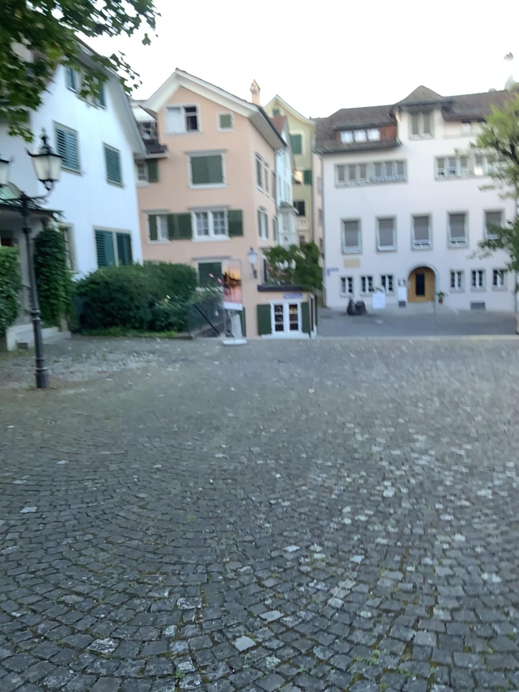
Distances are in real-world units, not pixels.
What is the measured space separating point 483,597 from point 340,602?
0.64 m

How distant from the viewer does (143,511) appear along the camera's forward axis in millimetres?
3723

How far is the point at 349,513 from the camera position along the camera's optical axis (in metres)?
3.56

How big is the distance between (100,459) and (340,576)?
2.73 m

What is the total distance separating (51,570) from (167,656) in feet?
3.31

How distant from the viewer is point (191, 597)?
8.60 feet

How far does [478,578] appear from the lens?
273 centimetres

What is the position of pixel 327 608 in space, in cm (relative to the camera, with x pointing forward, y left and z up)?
(248, -29, -115)

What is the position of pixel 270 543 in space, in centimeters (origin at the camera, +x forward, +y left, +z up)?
(318, -7, -113)

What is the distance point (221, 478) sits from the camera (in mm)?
4336

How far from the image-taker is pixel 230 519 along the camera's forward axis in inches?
139

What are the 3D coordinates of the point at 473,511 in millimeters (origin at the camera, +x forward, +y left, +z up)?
(3580, -1328, -1067)

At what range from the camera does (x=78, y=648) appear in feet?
7.41

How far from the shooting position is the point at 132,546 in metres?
3.20

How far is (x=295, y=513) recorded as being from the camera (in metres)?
3.59
